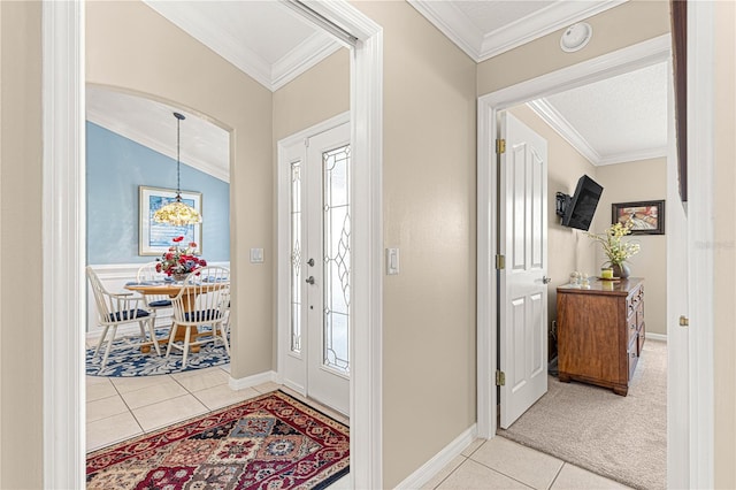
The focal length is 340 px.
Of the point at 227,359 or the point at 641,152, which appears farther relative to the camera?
the point at 641,152

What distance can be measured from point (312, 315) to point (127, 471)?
1.44 meters

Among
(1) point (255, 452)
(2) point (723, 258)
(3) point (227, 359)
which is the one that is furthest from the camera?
(3) point (227, 359)

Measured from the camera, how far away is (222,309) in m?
3.83

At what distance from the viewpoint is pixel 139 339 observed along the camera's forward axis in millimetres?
4551

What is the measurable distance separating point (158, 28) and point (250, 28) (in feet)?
2.18

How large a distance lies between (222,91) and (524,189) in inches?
103

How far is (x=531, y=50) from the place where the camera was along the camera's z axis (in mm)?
2072

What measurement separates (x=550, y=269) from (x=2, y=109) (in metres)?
3.96

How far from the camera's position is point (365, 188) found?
62.0 inches

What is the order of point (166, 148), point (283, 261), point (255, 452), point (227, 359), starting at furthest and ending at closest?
point (166, 148), point (227, 359), point (283, 261), point (255, 452)

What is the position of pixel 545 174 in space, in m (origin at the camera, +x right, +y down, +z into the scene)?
(1.55, -0.62, 2.98)

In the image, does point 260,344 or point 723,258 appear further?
point 260,344

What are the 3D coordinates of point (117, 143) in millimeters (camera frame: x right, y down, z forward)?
(-3744, -1523, 5109)

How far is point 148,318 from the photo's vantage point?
379cm

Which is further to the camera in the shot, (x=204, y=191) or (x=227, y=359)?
(x=204, y=191)

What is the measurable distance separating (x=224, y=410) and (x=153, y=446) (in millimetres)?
544

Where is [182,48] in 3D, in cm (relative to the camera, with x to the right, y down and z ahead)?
(-147, -155, 270)

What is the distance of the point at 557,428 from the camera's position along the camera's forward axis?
7.62 ft

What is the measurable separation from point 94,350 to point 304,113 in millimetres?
3833

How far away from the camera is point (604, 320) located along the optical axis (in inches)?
116

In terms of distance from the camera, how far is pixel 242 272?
119 inches

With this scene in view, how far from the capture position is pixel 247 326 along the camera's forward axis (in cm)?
306
